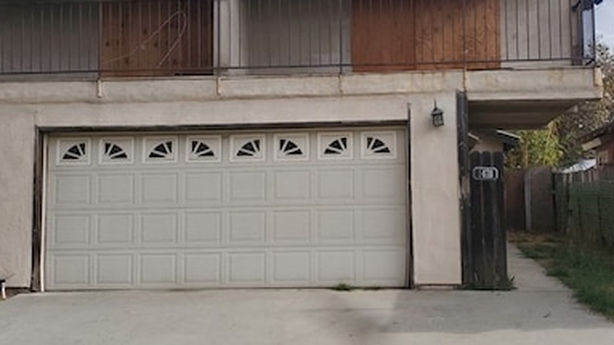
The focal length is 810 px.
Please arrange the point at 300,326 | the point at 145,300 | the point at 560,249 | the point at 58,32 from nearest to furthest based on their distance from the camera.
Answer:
the point at 300,326, the point at 145,300, the point at 58,32, the point at 560,249

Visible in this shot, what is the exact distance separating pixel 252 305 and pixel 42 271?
130 inches

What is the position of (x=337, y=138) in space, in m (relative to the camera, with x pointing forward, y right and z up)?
(10.71, 0.41, 0.45)

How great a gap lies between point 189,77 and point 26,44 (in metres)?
3.00

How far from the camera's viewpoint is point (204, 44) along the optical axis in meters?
11.7

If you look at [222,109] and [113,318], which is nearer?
[113,318]

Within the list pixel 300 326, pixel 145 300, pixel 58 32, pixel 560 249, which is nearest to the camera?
pixel 300 326

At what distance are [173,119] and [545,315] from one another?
5319 millimetres

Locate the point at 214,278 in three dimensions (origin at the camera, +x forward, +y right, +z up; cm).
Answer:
(1080, -121, -139)

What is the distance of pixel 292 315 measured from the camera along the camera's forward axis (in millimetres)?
8811

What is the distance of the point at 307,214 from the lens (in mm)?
10679

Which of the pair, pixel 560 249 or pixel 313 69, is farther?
pixel 560 249

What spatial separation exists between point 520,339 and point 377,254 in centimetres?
332

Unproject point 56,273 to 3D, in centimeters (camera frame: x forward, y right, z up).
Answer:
(1106, -331, -133)

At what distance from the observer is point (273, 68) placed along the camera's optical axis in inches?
440

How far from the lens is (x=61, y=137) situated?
11.2 metres

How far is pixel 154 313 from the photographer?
359 inches

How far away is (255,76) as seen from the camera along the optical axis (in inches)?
421

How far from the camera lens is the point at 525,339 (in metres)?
7.44

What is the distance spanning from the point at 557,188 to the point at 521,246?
443 centimetres

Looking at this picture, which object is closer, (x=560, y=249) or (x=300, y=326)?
(x=300, y=326)

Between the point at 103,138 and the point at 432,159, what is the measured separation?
444cm

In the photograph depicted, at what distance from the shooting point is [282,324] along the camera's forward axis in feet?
27.4
